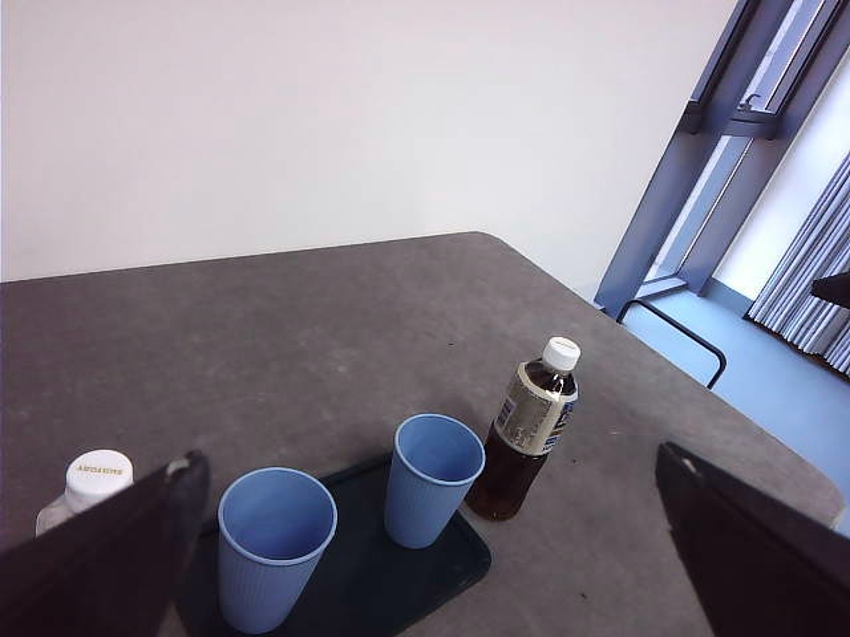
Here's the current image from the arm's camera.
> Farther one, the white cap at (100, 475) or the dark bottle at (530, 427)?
The dark bottle.
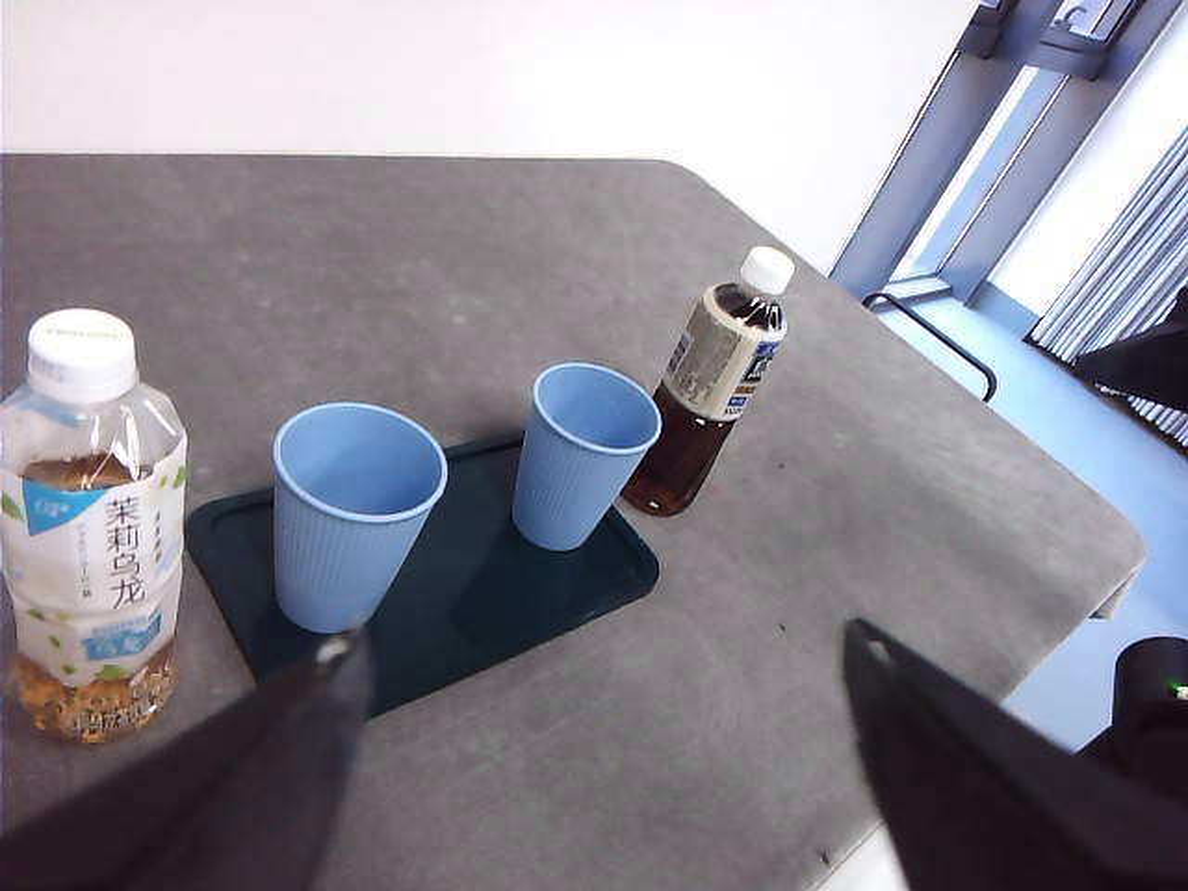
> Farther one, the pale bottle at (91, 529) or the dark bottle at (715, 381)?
The dark bottle.
